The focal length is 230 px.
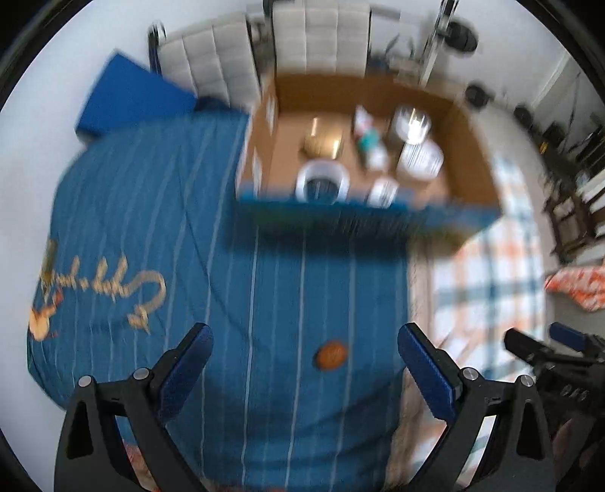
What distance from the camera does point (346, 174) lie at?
358 mm

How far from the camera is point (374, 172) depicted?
0.340m

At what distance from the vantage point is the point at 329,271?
0.322m

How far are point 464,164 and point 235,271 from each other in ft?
1.347

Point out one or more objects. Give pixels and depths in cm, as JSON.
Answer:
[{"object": "blue striped cloth", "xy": [170, 227], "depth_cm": 34.1}, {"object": "small orange disc", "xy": [332, 355], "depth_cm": 28.0}]

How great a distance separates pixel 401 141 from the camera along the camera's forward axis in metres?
0.327

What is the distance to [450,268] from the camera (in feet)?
1.043

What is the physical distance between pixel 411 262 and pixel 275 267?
200 mm

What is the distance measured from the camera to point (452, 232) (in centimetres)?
26.8

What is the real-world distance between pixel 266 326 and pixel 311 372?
8.9cm

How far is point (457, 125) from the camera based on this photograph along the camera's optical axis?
29.8 centimetres

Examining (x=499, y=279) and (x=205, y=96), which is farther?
(x=205, y=96)

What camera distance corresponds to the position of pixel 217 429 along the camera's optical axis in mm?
262

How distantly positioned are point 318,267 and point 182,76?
3.074ft

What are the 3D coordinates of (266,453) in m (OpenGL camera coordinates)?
(-0.056, -0.291, -0.250)

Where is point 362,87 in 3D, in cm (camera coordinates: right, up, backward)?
(9.9, 28.7, -30.8)

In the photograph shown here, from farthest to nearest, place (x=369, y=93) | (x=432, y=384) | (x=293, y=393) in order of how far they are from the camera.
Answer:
(x=369, y=93)
(x=293, y=393)
(x=432, y=384)

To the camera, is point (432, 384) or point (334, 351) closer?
point (432, 384)
